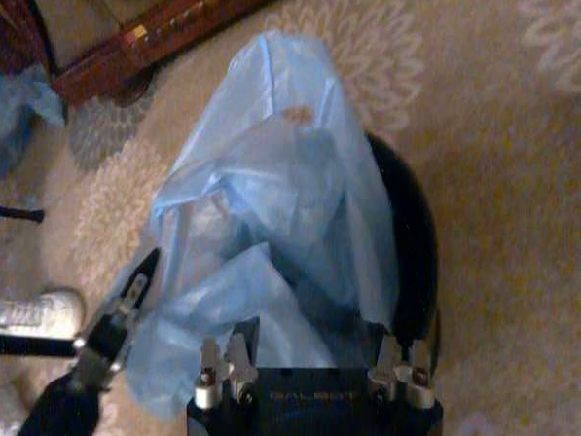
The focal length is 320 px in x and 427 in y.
### Between point 40,134 and point 579,429, which is nearer the lens?
Point 579,429

### Of point 497,347 and point 190,166, which one is farther from the camera?
Point 497,347

### Estimate the real-world distance between point 497,347 and point 40,134. Round it. Don't use digits.
One hundred thirty-seven centimetres

### Point 540,338 or point 73,219: which one is nearer the camera?
Point 540,338

### Please tell me the depth of point 537,260 as seen from the camera. Round it. Don't use digits.
Forty-four centimetres

### What distance separates point 537,260 from point 579,429? Round it. Don't use digits.
Sixteen centimetres

